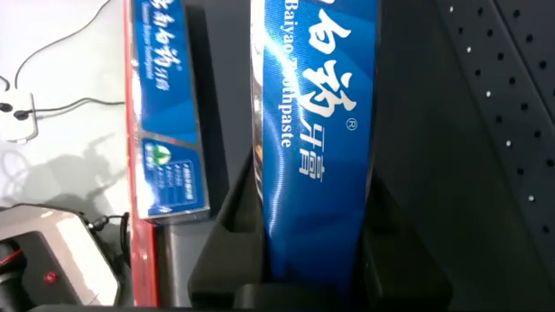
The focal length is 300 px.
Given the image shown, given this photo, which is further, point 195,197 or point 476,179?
point 476,179

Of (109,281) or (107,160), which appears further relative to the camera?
(107,160)

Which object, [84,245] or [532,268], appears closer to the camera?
[532,268]

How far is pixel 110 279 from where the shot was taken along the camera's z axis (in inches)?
30.33

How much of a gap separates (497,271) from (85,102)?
1.292 meters

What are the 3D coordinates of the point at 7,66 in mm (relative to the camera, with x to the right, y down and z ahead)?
(-1002, -334, 1111)

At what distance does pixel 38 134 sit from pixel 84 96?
0.204m

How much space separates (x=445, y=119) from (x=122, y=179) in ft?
3.439

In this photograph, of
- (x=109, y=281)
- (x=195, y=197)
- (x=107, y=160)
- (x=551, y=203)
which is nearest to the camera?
(x=195, y=197)

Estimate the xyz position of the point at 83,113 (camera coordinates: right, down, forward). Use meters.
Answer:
(-0.724, -0.160, 1.112)

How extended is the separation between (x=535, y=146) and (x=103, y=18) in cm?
140.7

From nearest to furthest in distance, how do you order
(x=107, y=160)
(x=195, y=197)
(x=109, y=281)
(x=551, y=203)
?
(x=195, y=197) < (x=551, y=203) < (x=109, y=281) < (x=107, y=160)

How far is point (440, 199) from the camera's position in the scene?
258 mm

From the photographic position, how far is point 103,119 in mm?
1110

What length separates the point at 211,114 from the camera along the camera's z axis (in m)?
0.235

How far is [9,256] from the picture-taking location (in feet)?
2.455

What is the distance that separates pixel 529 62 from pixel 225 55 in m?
0.252

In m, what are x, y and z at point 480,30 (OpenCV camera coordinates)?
(0.188, -0.117, 0.280)

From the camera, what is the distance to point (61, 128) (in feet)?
3.582

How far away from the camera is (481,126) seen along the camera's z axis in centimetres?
28.2

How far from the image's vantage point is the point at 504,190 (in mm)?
261

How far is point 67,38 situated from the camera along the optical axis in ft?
3.801

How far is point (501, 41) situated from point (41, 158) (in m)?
1.301
